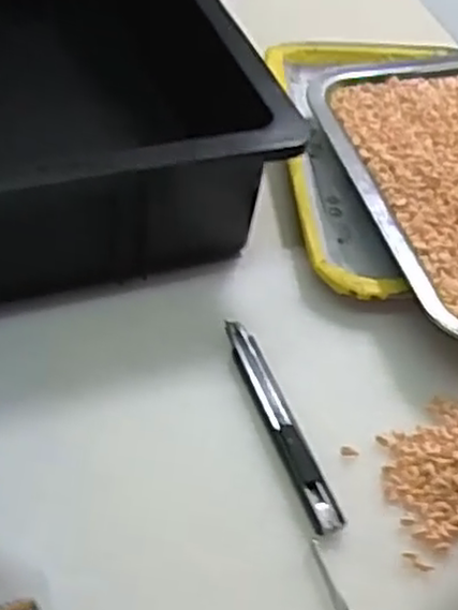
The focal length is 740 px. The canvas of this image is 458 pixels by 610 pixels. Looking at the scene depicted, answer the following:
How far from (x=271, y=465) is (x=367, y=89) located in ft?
0.982

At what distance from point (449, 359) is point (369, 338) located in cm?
4.7

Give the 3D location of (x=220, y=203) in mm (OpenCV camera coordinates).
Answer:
(-5, -59, 457)

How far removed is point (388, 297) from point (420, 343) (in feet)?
0.111

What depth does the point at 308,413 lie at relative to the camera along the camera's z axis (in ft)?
1.287

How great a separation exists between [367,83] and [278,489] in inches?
12.58

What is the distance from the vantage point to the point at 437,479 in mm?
364

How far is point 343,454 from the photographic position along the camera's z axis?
0.377 m

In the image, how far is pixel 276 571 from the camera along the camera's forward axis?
33.7 centimetres

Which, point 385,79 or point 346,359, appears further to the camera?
point 385,79

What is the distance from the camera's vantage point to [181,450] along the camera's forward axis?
0.374 metres

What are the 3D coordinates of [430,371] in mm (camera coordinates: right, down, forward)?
(114, 39, 423)

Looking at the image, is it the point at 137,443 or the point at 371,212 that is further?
the point at 371,212

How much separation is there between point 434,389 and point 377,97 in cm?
22.7

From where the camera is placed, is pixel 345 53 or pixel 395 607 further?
pixel 345 53

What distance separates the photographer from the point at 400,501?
0.359 meters

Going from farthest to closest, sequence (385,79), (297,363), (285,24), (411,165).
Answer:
(285,24), (385,79), (411,165), (297,363)

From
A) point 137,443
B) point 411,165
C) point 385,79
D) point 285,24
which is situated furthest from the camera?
point 285,24

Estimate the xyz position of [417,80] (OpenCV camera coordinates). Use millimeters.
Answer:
(133, -155, 561)

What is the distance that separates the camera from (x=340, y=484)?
36.4cm

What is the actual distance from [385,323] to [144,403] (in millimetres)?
154

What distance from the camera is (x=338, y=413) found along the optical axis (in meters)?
0.396

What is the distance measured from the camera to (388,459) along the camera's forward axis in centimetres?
37.7
